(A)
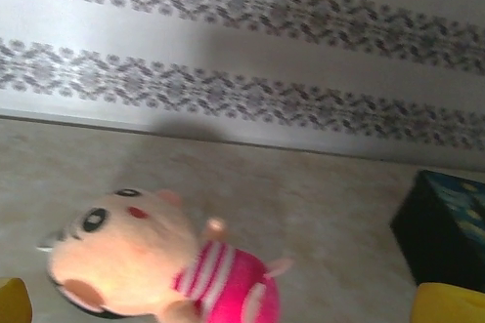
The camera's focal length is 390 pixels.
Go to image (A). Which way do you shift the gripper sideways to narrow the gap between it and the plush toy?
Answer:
left
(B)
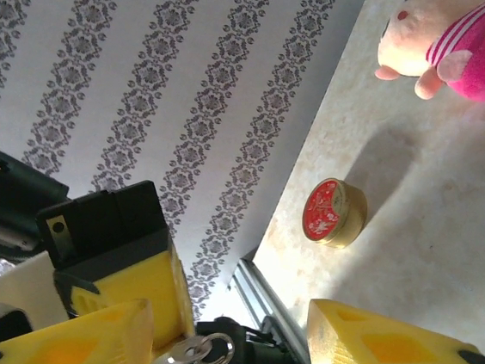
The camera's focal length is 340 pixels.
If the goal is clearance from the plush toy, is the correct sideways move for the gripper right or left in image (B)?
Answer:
left
